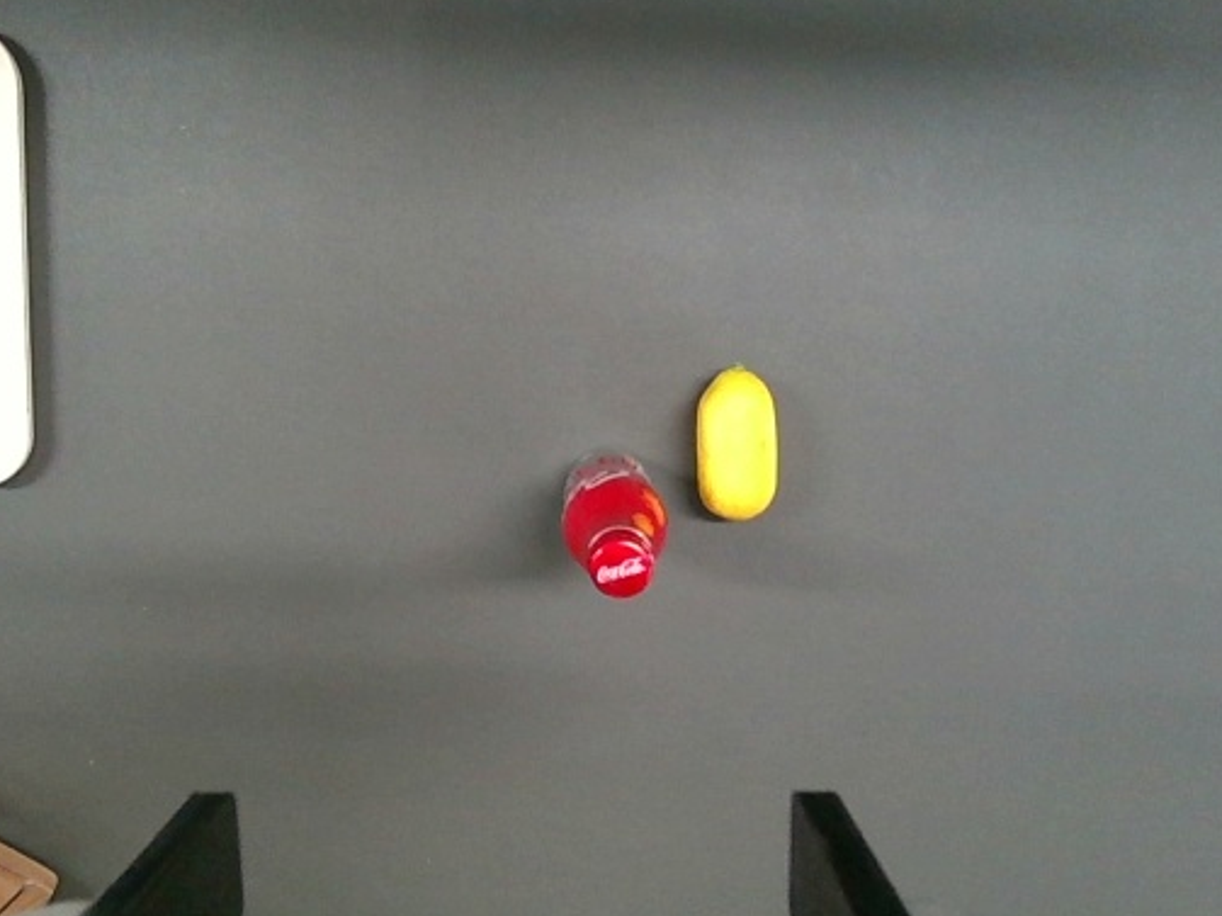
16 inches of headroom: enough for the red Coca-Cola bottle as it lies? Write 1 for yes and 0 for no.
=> 1
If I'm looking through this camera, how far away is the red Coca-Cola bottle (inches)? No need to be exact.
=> 17
